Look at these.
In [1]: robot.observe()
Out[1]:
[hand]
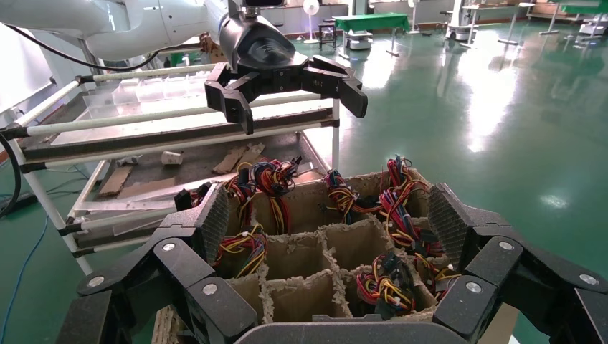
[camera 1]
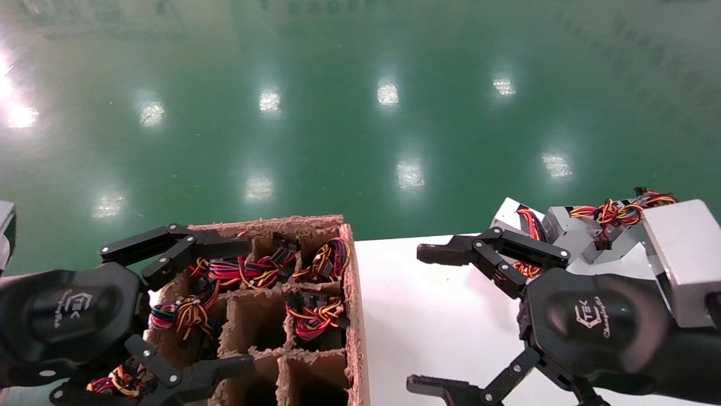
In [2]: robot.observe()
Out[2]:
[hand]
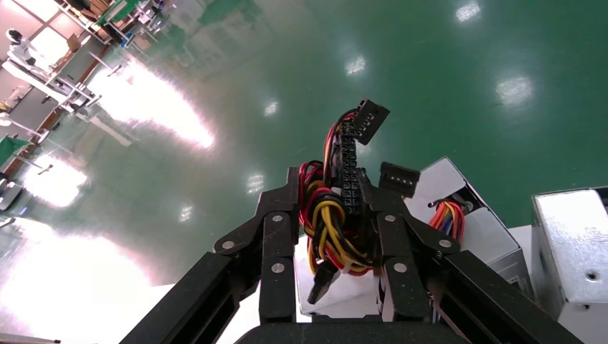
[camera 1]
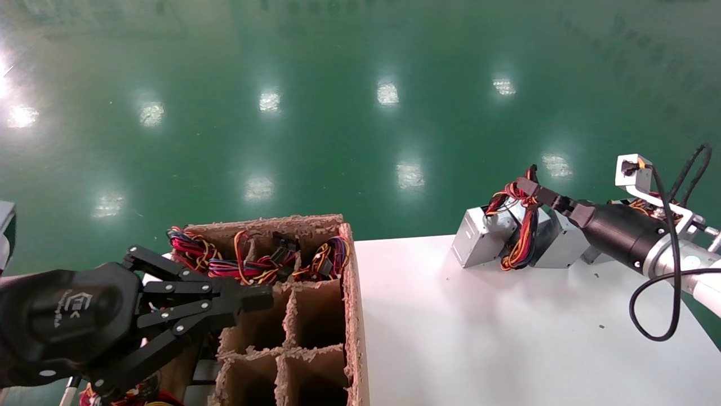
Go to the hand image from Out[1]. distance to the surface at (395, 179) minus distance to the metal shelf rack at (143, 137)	-53.4 cm
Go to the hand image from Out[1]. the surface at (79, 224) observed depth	113.4 cm
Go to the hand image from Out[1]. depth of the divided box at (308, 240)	44.9 cm
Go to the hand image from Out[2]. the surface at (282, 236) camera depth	9.8 cm
